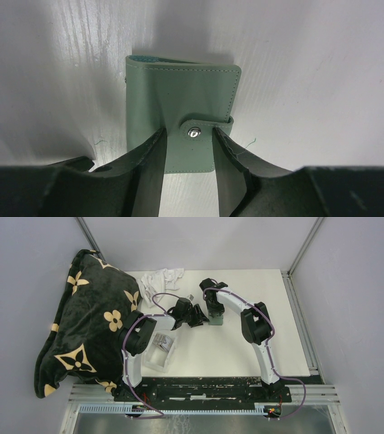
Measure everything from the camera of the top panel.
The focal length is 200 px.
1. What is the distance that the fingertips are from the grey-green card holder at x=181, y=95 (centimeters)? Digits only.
3.0
